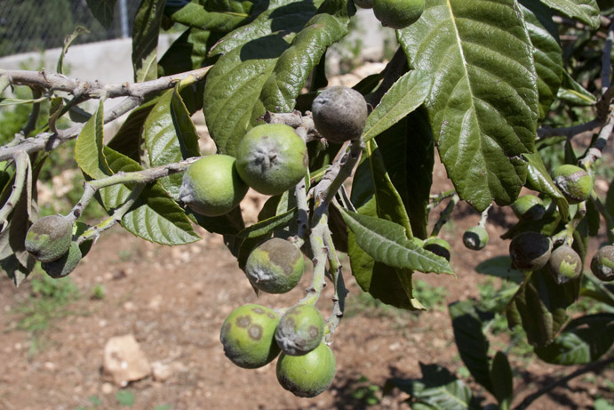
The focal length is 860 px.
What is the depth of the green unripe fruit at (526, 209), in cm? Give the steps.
Opposite edges: (510, 207), (545, 207)
True size ≈ 2.2 cm
Size in the image = 545 - 510 = 35 px
Distance = focal length · true size / size in the image = 860 · 2.2 / 35 = 54.1 cm
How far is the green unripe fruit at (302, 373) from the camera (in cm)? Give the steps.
Opposite edges: (275, 371), (336, 371)
True size ≈ 2.7 cm
Size in the image = 336 - 275 = 61 px
Distance = focal length · true size / size in the image = 860 · 2.7 / 61 = 38.1 cm
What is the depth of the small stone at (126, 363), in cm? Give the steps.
Opposite edges: (125, 334), (125, 386)
True size ≈ 9.6 cm
Size in the image = 386 - 334 = 52 px
Distance = focal length · true size / size in the image = 860 · 9.6 / 52 = 158.8 cm
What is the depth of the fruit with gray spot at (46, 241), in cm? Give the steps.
Opposite edges: (25, 238), (72, 238)
True size ≈ 2.2 cm
Size in the image = 72 - 25 = 47 px
Distance = focal length · true size / size in the image = 860 · 2.2 / 47 = 40.3 cm
